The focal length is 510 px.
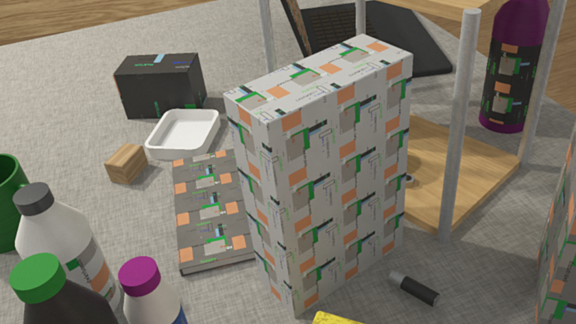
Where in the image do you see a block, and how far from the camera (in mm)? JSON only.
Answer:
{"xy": [126, 163], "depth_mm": 670}

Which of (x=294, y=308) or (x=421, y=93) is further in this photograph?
(x=421, y=93)

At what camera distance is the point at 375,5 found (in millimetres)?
1062

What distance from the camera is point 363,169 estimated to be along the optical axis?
44.9 centimetres

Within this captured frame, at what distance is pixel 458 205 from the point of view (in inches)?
22.73

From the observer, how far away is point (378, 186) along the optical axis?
0.475 meters

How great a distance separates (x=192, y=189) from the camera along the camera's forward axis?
643 millimetres

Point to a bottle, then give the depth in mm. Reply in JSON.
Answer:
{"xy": [151, 300], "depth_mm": 395}

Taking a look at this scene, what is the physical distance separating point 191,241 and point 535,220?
0.382 metres

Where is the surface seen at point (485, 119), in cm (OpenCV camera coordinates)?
(27.1, -5.8, 70.2)

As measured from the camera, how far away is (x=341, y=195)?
44.7 cm

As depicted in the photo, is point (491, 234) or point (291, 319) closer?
point (291, 319)

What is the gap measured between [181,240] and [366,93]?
0.286 meters

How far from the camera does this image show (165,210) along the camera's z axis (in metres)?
0.636

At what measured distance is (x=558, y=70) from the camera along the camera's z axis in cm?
245.5

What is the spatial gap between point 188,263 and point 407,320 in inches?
9.14

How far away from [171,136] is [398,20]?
50.9 centimetres

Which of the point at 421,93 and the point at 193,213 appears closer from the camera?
the point at 193,213

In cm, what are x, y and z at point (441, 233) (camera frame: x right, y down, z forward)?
(16.3, 7.6, 54.0)
